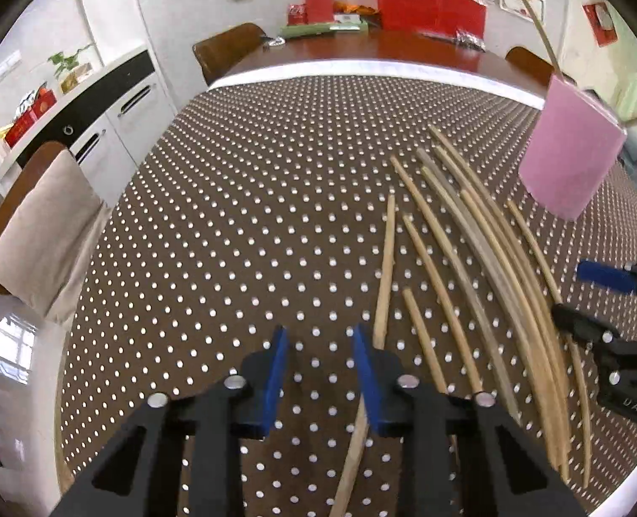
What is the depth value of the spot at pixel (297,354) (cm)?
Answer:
12.5 cm
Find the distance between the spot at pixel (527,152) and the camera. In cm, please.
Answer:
16.7 cm
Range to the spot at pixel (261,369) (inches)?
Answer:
3.3 in
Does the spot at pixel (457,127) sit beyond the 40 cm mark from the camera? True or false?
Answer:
false
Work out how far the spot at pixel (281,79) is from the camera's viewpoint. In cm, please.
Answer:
32.3 cm
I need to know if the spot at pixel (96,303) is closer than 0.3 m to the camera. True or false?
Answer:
true
